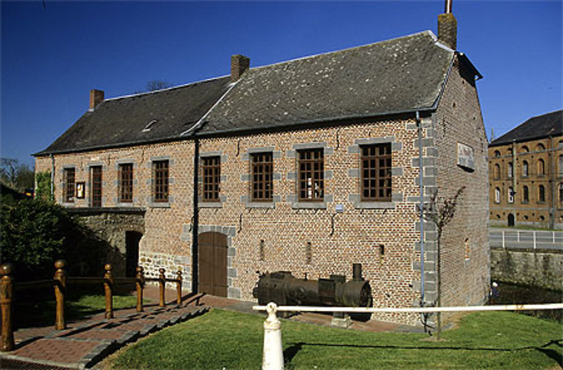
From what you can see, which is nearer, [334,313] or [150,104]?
[334,313]

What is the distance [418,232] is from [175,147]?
30.6ft

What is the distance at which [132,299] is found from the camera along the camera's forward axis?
41.6ft

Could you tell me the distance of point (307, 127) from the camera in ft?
42.8

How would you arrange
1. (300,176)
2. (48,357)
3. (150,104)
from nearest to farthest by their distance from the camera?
(48,357) < (300,176) < (150,104)

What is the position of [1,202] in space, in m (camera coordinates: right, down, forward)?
(-7.46, 0.47, 11.48)

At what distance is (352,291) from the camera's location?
36.2 feet

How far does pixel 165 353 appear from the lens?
22.8 ft

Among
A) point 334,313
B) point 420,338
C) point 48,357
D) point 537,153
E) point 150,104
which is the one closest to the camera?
point 48,357

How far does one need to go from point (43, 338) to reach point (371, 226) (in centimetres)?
806

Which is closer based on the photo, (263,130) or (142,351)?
(142,351)

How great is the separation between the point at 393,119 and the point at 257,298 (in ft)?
22.4

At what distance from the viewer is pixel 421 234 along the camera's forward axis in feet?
36.3

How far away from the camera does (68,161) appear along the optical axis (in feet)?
66.3

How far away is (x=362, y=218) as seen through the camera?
11938 millimetres

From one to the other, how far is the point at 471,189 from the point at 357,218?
476 centimetres

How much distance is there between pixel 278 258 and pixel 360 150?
417 centimetres

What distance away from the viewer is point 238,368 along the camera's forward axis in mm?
6164

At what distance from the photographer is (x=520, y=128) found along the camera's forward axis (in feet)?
146

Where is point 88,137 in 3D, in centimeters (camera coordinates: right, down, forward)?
(-916, -226, 2047)

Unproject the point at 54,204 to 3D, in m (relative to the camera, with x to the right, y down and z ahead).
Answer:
(-6.98, 0.60, 13.28)

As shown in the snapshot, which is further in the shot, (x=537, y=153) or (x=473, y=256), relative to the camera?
(x=537, y=153)

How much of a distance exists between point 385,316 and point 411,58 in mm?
7745
